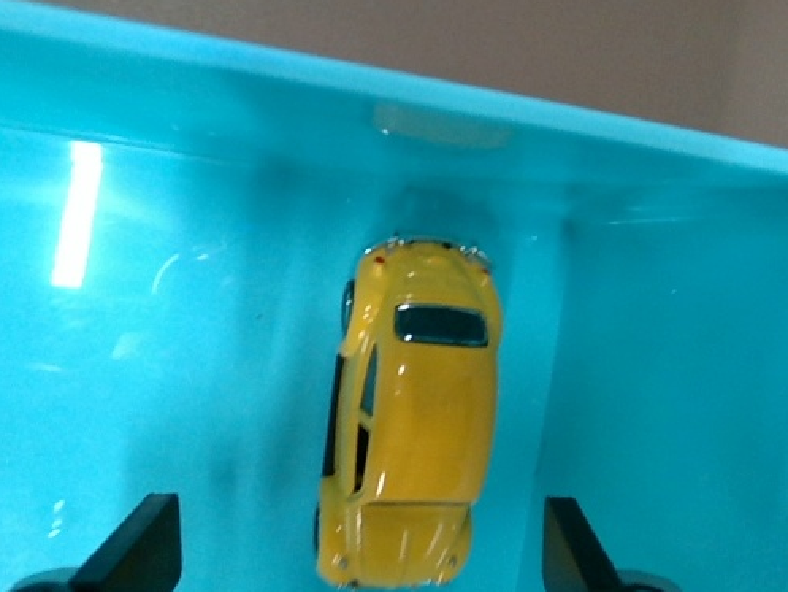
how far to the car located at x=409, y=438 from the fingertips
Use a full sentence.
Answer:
Measured from the fingertips, the car located at x=409, y=438 is 1 in away.
